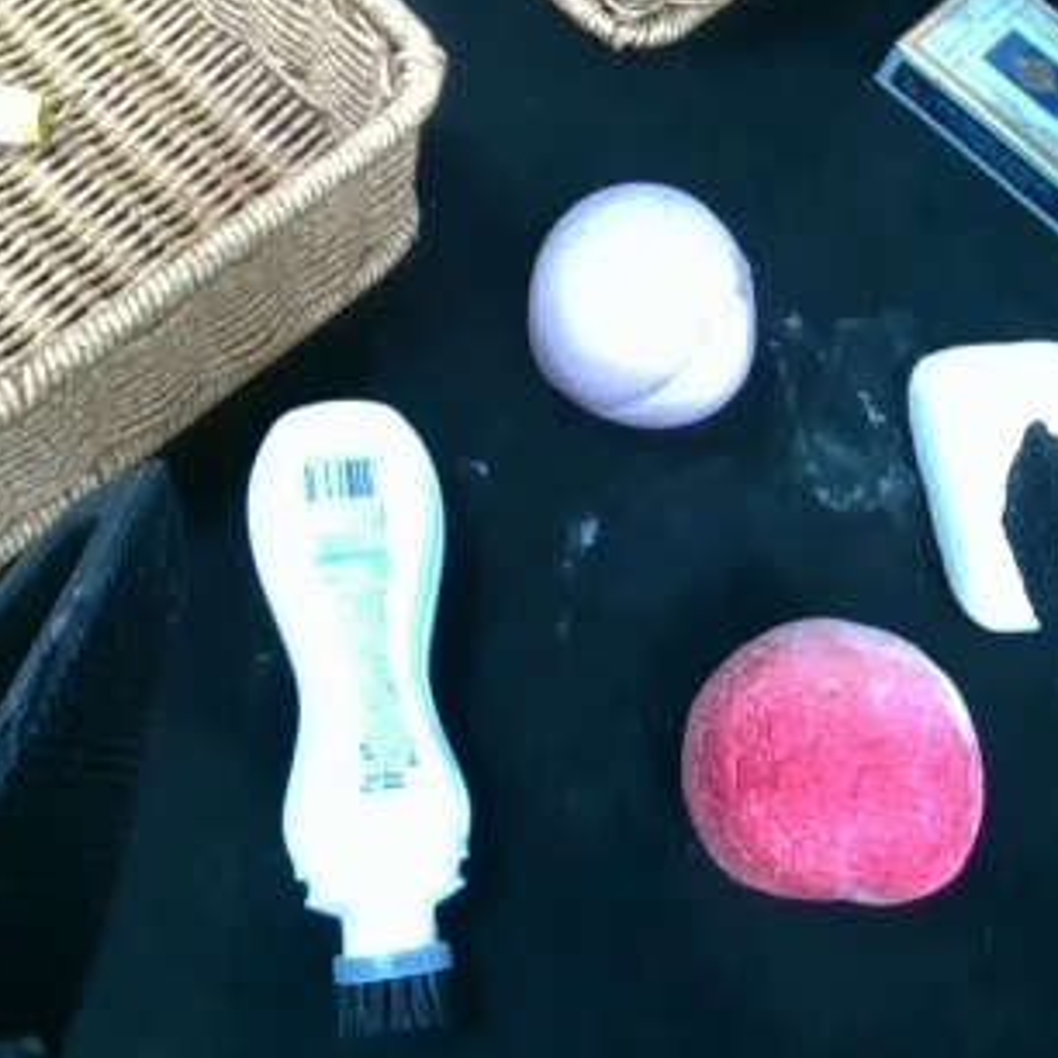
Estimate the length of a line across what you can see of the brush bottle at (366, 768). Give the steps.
Physical span ≈ 13.7 cm
Endpoints: (335, 401), (385, 980)
Span in pixels = √((385 − 335)² + (980 − 401)²) = 581 px
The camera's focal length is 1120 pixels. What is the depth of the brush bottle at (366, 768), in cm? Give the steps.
Distance from the camera = focal length × physical span / span in pixels = 1120 × 13.7 / 581 = 26.4 cm
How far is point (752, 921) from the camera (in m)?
0.28
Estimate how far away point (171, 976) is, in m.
0.26
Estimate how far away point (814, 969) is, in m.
0.28
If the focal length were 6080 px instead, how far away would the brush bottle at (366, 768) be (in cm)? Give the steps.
Distance from the camera = focal length × physical span / span in pixels = 6080 × 13.7 / 581 = 143.4 cm
